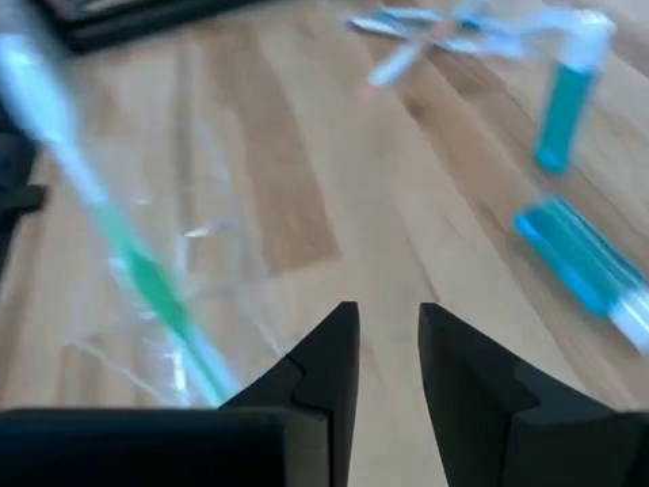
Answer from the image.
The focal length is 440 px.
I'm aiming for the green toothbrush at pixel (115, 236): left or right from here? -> left
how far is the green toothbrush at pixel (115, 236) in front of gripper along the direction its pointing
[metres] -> 0.200 metres
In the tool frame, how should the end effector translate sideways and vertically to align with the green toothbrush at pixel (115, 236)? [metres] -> left: 0.177 metres, down: 0.050 metres
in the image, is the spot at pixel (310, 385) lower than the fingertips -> yes
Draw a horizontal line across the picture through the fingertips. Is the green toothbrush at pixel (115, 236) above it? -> yes
